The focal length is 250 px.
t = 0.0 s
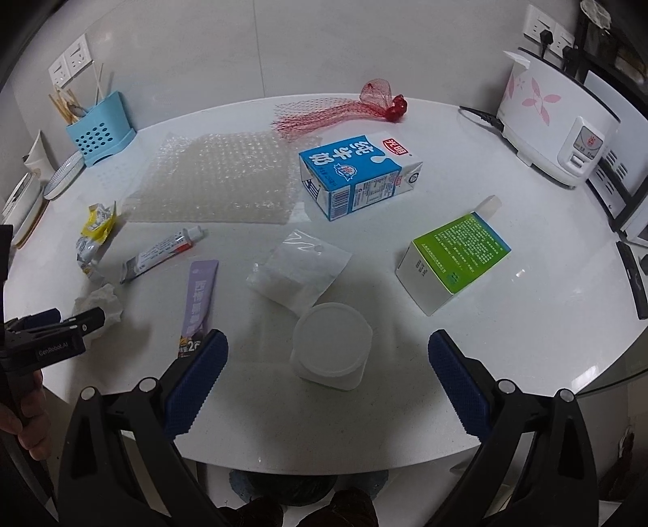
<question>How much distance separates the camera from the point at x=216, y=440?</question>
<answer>Approx. 13.3 cm</answer>
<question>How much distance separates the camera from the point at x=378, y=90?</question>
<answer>Approx. 35.8 cm</answer>
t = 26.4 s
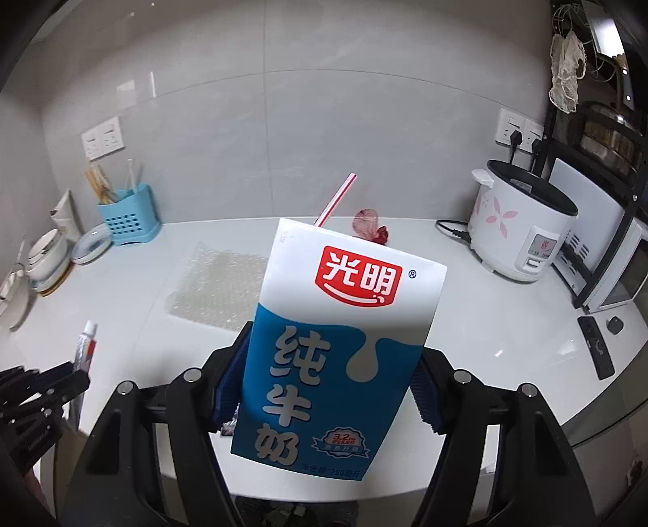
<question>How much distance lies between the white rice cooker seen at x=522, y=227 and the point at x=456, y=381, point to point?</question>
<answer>Approx. 42.6 cm</answer>
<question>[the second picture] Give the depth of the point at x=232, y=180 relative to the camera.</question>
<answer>Approx. 50.9 cm</answer>
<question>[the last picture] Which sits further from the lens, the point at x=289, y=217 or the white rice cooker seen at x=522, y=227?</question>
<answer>The point at x=289, y=217</answer>
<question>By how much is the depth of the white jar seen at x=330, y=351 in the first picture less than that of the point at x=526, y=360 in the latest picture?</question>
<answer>18.4 cm</answer>
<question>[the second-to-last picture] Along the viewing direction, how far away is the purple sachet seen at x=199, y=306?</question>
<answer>Approx. 18.4 cm</answer>
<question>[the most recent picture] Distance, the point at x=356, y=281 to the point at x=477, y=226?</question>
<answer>Approx. 48.7 cm</answer>
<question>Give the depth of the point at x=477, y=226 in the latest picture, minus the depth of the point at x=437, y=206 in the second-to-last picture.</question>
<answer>20.9 cm</answer>
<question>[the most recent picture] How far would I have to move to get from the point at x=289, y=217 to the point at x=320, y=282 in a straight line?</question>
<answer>Approx. 52.2 cm</answer>
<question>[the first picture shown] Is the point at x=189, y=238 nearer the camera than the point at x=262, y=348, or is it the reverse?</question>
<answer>The point at x=262, y=348</answer>
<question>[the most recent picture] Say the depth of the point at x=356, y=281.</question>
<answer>Approx. 8.1 cm</answer>
